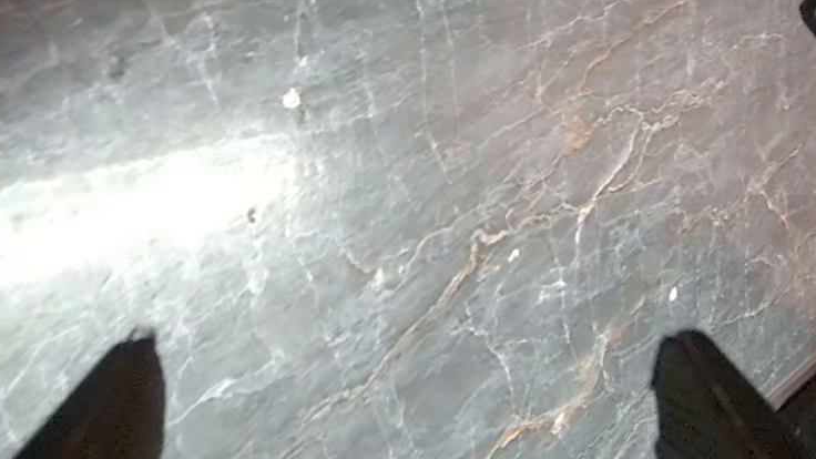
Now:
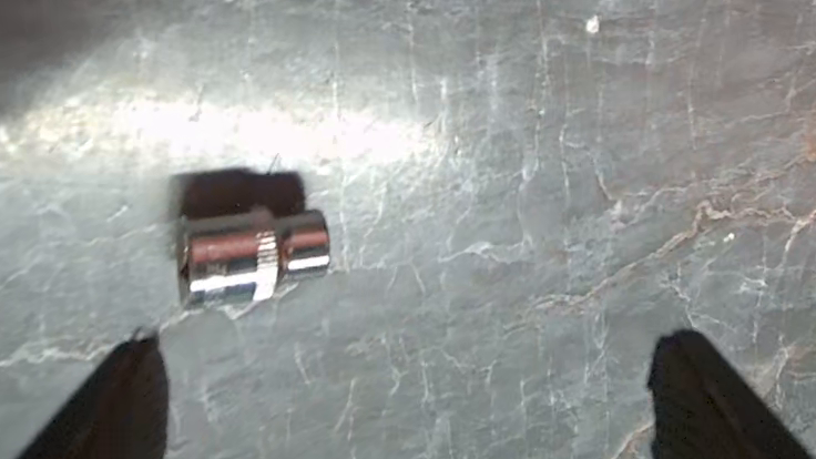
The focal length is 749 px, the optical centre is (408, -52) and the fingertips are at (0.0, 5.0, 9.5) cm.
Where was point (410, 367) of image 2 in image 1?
out of view
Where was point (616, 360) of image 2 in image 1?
[423, 429]
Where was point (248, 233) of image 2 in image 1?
out of view
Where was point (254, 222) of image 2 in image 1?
out of view
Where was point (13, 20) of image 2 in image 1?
out of view
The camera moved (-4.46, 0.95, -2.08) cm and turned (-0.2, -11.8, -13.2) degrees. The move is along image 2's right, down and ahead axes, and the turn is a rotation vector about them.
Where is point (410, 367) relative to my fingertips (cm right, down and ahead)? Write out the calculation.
Match in image 1: out of view, so can't triangulate
Depth by eye ≈ 19.0 cm
Right of the camera ≈ 0.1 cm
Down from the camera ≈ 10.0 cm
Offset = (right, down, depth) - fingertips = (0.1, 10.0, 19.0) - (0.0, 5.0, 9.5) = (0.1, 5.0, 9.5) cm
Would closing now pinch that exact spot? no
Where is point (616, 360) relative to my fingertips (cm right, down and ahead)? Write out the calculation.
Match in image 1: (423, 429)
Lens distortion: small
With the camera's turn undone = (423, 429) rotated by (0.2, 11.8, 13.2) degrees = (466, 439)
Shift in x = 466 - 616 = -150 px
Pixels from centre = 466 - 408 = 58 px
Depth = (focal length · move right - pixels from centre · move ahead) / shift = (749 · (-4.46) - 58 · (-2.08)) / (-150) = (-3340.54 - (-120.64)) / (-150) = -3219.9 / (-150) = 21.5 cm
Right of the camera ≈ 6.0 cm
Down from the camera ≈ 11.1 cm
Offset = (right, down, depth) - fingertips = (6.0, 11.1, 21.5) - (0.0, 5.0, 9.5) = (6.0, 6.1, 12.0) cm
Would closing now pinch that exact spot? no
